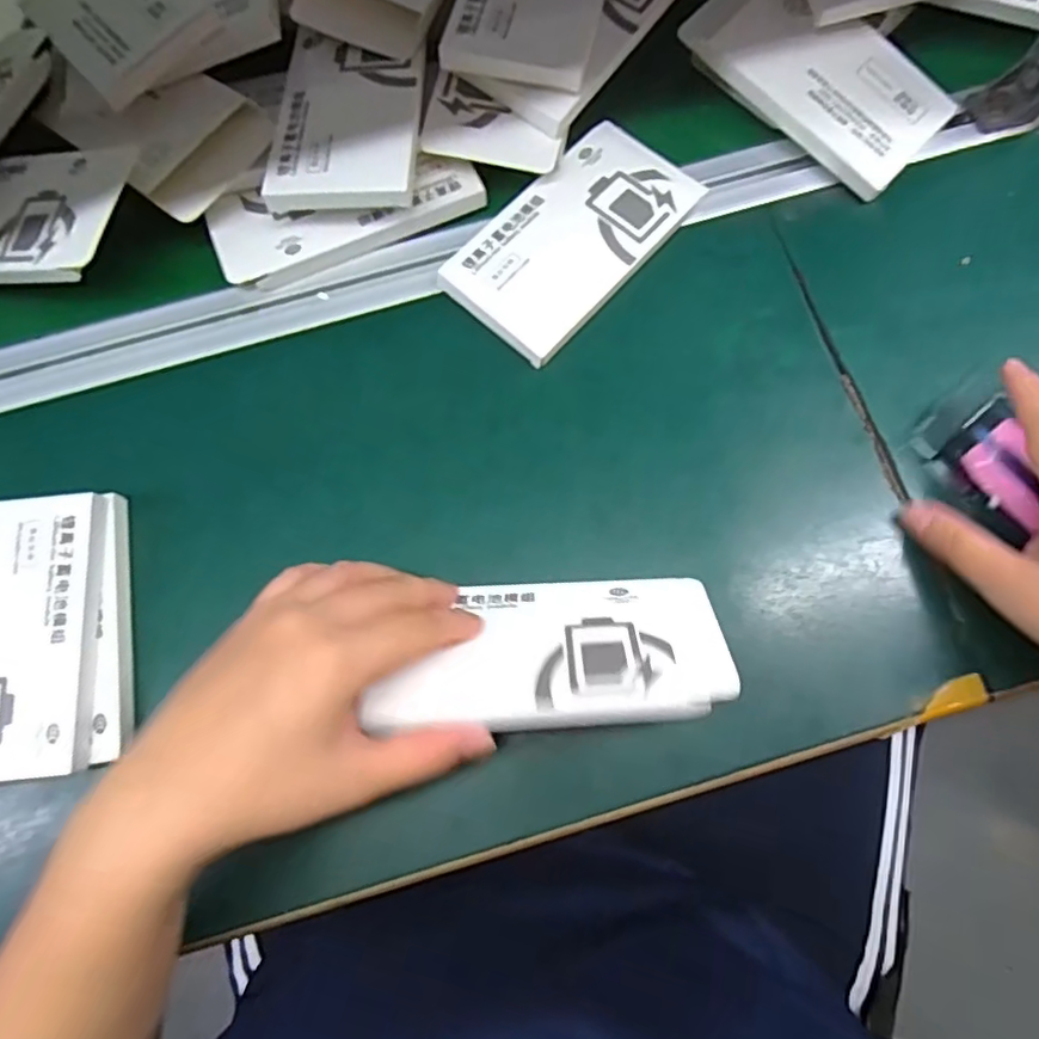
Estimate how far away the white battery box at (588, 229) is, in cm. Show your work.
Edge pixels: (484, 325), (657, 154)
Real span ≈ 14.3 cm
Span in the image = √((657 − 484)² + (325 − 154)²) = 243 px
Focal length ≈ 680 px
Distance from the camera = focal length × real span ÷ span in the image = 680 × 14.3 ÷ 243 = 40.0 cm
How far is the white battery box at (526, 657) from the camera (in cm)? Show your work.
Edge pixels: (360, 705), (741, 686)
Real span ≈ 17.4 cm
Span in the image = √((741 − 360)² + (705 − 686)²) = 381 px
Distance from the camera = focal length × real span ÷ span in the image = 680 × 17.4 ÷ 381 = 31.1 cm
